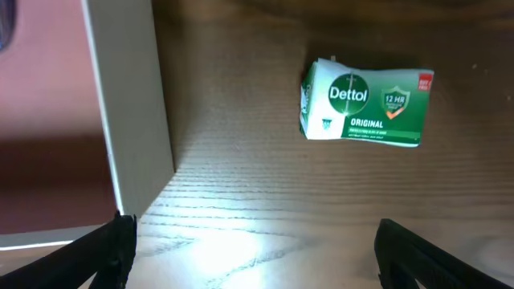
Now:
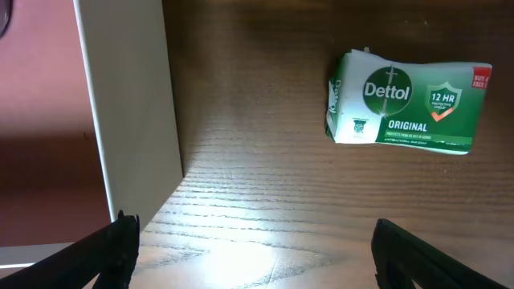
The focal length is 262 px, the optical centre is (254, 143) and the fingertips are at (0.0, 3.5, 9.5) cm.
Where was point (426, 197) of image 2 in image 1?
[386, 185]
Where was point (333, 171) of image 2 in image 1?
[307, 164]
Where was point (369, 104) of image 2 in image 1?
[334, 105]
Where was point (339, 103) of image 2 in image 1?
[309, 105]
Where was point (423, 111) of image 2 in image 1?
[379, 111]
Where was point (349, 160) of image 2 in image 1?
[320, 154]
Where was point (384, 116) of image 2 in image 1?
[347, 115]
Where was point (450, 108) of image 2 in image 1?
[401, 108]
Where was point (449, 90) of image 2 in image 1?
[399, 92]
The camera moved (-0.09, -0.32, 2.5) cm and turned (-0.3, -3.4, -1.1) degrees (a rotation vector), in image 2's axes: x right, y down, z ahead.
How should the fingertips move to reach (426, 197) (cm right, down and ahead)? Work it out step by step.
Same point in image 1: (386, 185)
Lens distortion: small
With the camera's turn undone = (386, 185) rotated by (0.3, 3.4, 1.1) degrees = (405, 188)
Shift in x = 405 - 426 = -21 px
Pixels from centre = 405 - 254 = 151 px
Depth = (focal length * move right - pixels from centre * move ahead) / shift = (262 * (-0.09) - 151 * 2.5) / (-21) = (-23.58 - 377.5) / (-21) = -401.08 / (-21) = 19.1 cm
Right of the camera ~ 12.7 cm
Down from the camera ~ 4.0 cm
Offset = (right, down, depth) - fingertips = (12.7, 4.0, 19.1) - (0.0, 3.5, 9.5) = (12.7, 0.5, 9.6) cm
Would the fingertips close on that exact spot? no
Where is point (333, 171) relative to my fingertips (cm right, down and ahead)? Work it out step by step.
Same point in image 1: (307, 164)
Lens distortion: small
With the camera's turn undone = (307, 164) rotated by (0.3, 3.4, 1.1) degrees = (323, 164)
Shift in x = 323 - 333 = -10 px
Pixels from centre = 323 - 254 = 69 px
Depth = (focal length * move right - pixels from centre * move ahead) / shift = (262 * (-0.09) - 69 * 2.5) / (-10) = (-23.58 - 172.5) / (-10) = -196.08 / (-10) = 19.6 cm
Right of the camera = (x - centre x) * depth / focal length = (333 - 254) * 19.6 / 262 = 5.9 cm
Down from the camera = (y - centre y) * depth / focal length = (171 - 143) * 19.6 / 262 = 2.1 cm
Offset = (right, down, depth) - fingertips = (5.9, 2.1, 19.6) - (0.0, 3.5, 9.5) = (5.9, -1.4, 10.1) cm
Would the fingertips close on that exact spot? no
